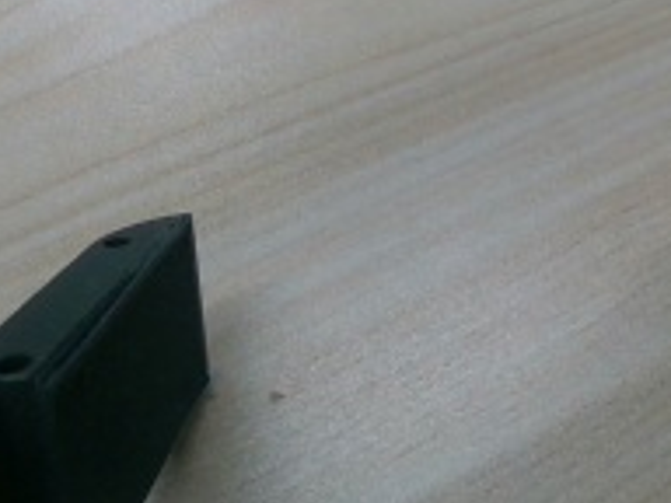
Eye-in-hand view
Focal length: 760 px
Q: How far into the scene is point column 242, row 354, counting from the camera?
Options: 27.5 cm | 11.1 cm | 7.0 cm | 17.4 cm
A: 11.1 cm
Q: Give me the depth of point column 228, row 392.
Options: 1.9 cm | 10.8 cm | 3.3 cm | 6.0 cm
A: 10.8 cm
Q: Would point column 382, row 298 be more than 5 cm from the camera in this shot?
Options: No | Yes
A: Yes
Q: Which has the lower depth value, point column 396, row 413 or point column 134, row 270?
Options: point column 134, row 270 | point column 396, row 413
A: point column 134, row 270
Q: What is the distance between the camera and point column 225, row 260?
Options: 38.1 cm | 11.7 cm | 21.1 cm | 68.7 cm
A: 11.7 cm
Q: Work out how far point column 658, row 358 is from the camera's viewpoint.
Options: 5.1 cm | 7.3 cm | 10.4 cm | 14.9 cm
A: 10.4 cm
